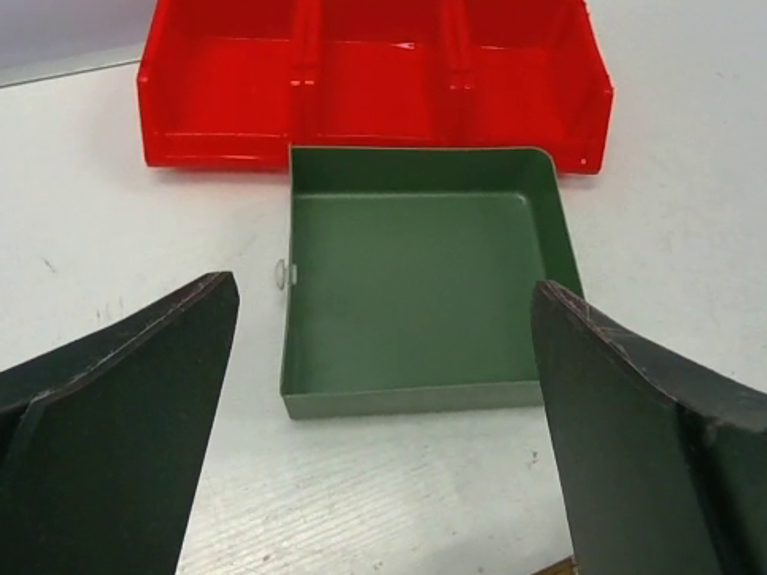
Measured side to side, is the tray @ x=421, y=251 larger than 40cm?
No
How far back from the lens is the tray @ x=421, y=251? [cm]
48.5cm
